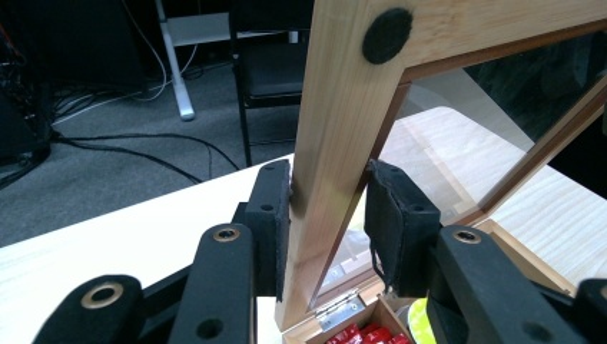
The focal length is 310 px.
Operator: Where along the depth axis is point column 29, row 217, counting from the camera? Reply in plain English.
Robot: From the lens, point column 29, row 217 is about 116 centimetres away.
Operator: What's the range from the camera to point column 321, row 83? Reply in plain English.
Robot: Along the camera's viewing axis, point column 321, row 83 is 8 centimetres out.
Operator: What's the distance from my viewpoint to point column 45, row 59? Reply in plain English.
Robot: The image puts point column 45, row 59 at a depth of 155 centimetres.
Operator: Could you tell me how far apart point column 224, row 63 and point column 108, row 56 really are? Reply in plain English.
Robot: A straight line from point column 224, row 63 to point column 108, row 56 would be 81 centimetres long.
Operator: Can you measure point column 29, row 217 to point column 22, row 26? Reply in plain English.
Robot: Measured point to point, point column 29, row 217 and point column 22, row 26 are 92 centimetres apart.
